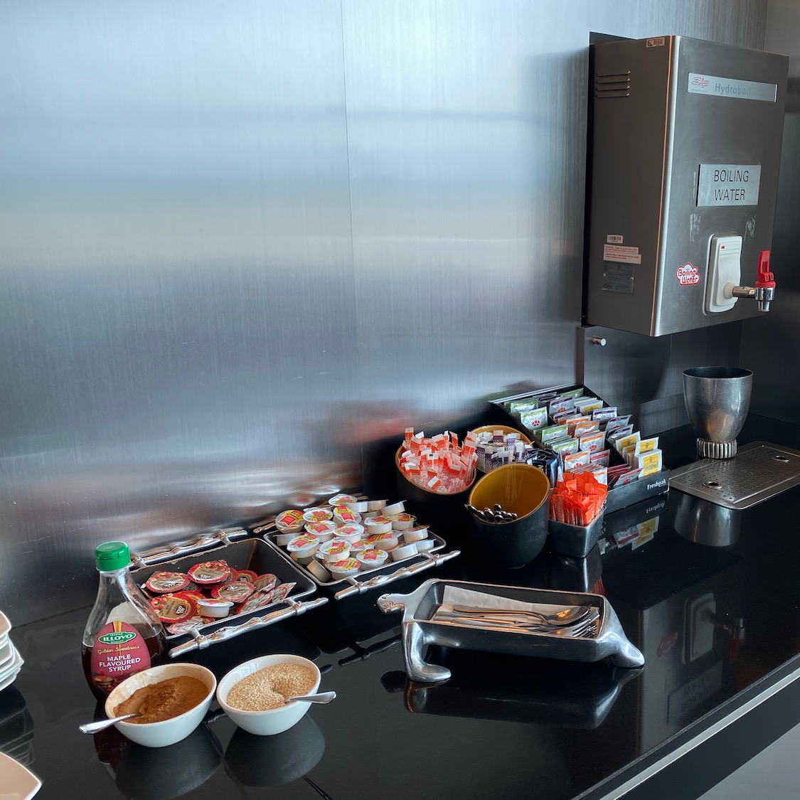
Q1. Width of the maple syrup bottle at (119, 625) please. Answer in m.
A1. Maybe 0.092 metres.

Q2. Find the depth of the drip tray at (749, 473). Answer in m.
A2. Somewhere near 2.072 metres.

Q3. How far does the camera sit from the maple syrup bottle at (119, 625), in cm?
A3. It's 138.3 centimetres away.

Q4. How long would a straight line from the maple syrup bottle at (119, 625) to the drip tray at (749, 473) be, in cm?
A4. Straight line: 112.9 centimetres.

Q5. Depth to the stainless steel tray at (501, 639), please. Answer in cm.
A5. Roughly 145.5 centimetres.

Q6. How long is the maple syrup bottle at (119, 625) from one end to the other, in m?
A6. 0.186 metres, roughly.

